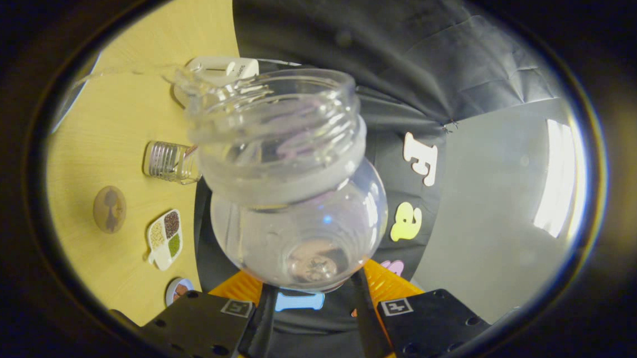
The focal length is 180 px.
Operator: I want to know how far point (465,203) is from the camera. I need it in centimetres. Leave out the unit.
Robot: 109.6
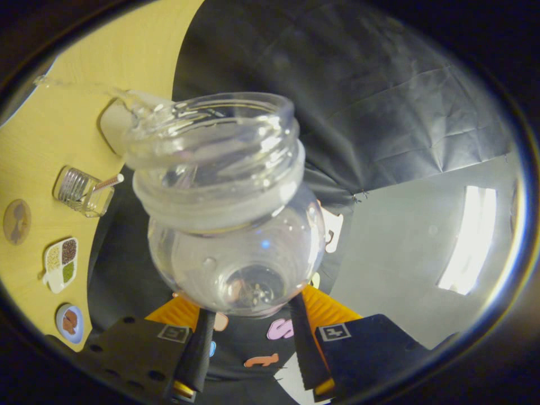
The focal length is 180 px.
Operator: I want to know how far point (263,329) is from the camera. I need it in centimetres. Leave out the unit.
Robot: 73.8
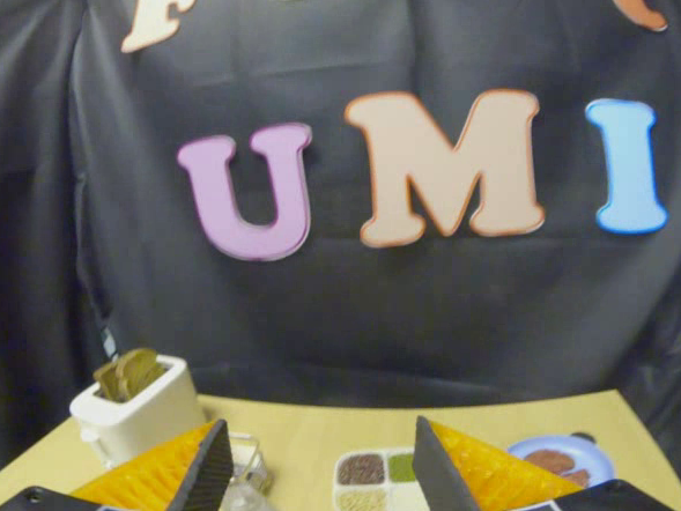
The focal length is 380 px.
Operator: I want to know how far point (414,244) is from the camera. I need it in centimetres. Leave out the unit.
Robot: 68.0
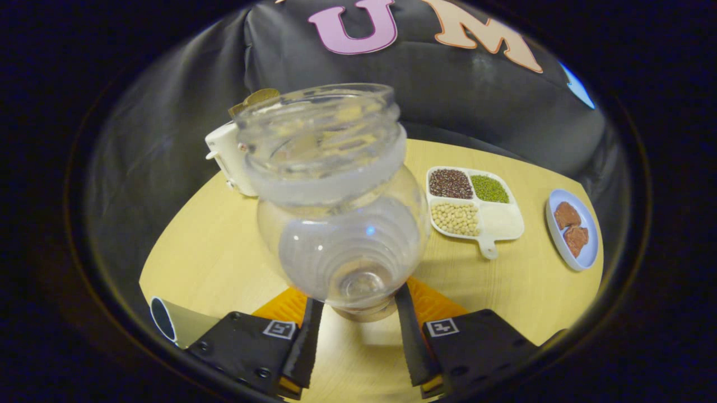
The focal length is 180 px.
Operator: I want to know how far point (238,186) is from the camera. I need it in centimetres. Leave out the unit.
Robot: 29.5
